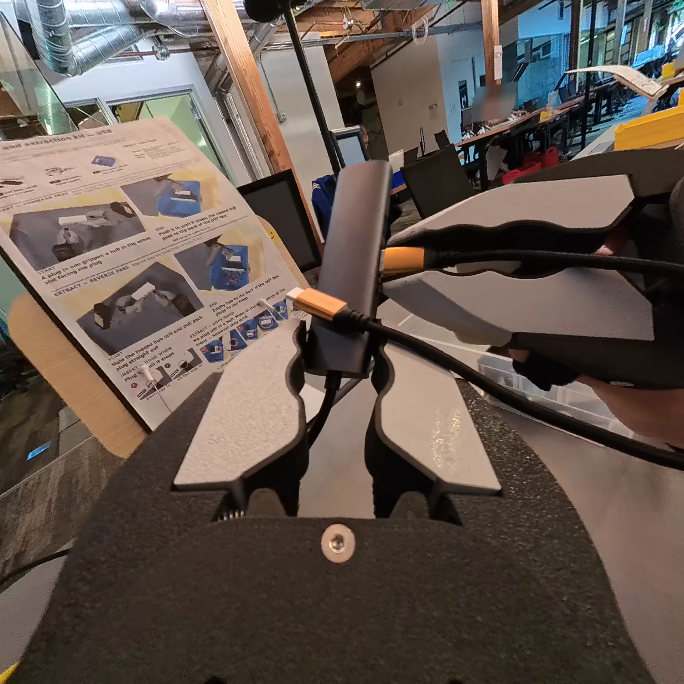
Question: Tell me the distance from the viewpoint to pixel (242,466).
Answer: ~0.065 meters

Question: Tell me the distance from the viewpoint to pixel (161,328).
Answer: ~0.370 meters

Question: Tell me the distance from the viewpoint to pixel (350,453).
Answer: ~0.419 meters

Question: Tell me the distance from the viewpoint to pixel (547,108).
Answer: ~4.117 meters

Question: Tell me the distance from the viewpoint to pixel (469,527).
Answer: ~0.055 meters

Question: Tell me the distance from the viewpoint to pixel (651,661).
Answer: ~0.196 meters

